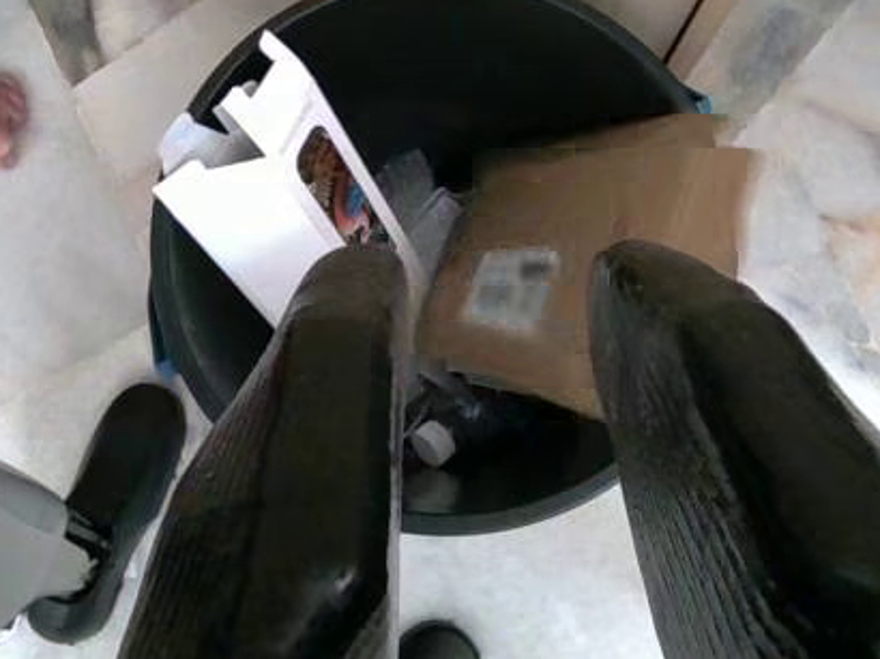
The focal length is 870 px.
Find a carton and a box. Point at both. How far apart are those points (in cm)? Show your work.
Carton: pixel (260, 185), depth ≈ 48.1 cm
Box: pixel (576, 247), depth ≈ 49.6 cm
Offset across the image ≈ 18.1 cm
Depth offset = 49.6 − 48.1 = 1.5 cm
Total distance = √(offset across the image² + depth offset²) = √(18.1² + 1.5²) = 18.2 cm
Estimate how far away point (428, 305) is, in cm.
62.5
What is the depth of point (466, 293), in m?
0.585
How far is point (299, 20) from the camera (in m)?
0.491
